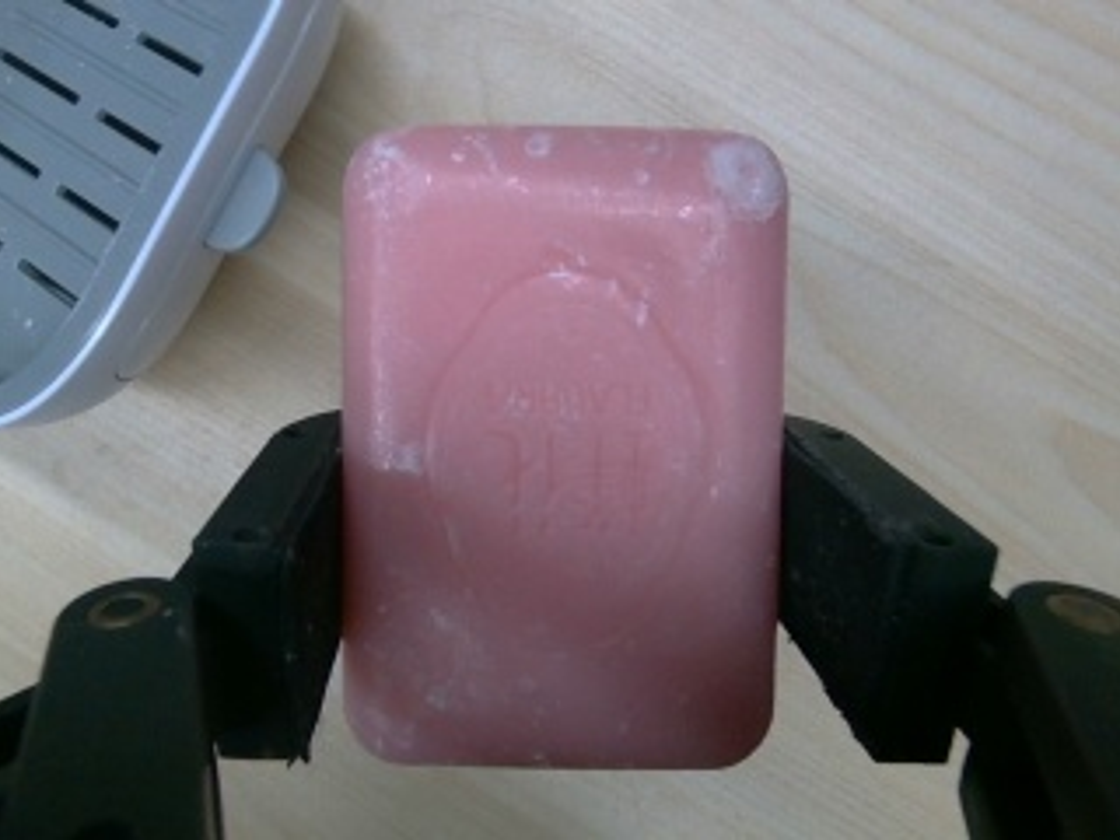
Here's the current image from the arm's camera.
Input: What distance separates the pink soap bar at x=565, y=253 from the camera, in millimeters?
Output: 80 millimeters
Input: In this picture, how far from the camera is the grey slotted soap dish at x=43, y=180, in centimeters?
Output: 14.9 centimeters
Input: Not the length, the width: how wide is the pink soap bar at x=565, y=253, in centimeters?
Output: 4.8 centimeters
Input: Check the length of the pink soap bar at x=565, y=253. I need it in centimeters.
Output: 6.9 centimeters
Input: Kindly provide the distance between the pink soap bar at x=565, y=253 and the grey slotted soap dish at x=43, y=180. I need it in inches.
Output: 4.8 inches
